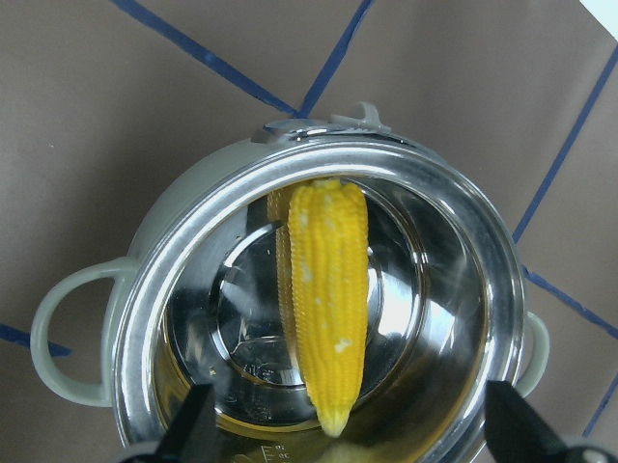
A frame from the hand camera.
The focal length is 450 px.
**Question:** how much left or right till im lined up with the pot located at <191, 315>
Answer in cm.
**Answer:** left: 9 centimetres

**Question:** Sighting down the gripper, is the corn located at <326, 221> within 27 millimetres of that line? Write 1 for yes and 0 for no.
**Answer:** 0

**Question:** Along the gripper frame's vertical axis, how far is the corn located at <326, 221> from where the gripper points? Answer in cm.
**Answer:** up: 5 centimetres

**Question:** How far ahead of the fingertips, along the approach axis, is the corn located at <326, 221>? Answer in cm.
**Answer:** 12 centimetres

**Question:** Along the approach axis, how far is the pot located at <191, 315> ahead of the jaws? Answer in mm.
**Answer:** 142 millimetres

